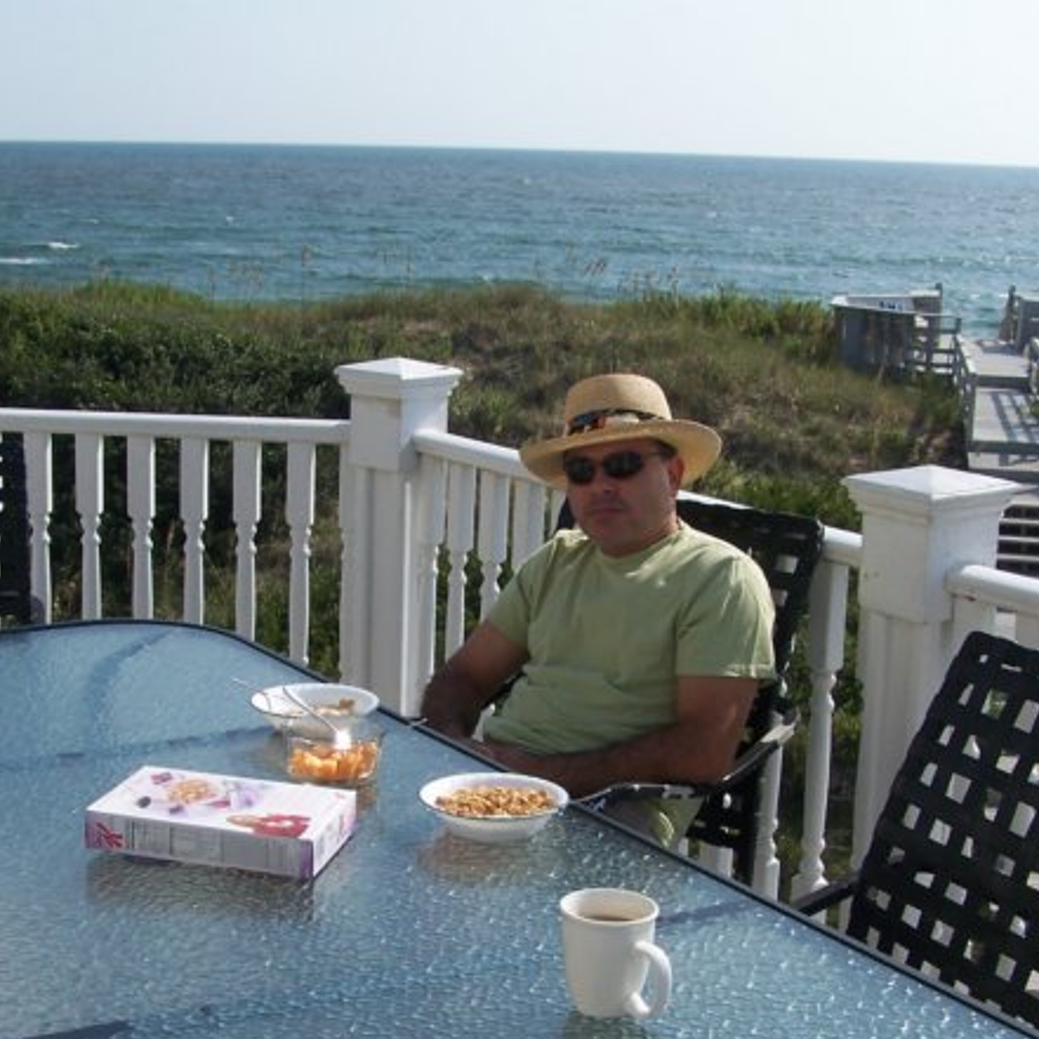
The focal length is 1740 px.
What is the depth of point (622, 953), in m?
1.573
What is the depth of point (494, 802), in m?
2.062
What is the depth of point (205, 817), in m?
1.991
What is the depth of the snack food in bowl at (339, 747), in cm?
226.4
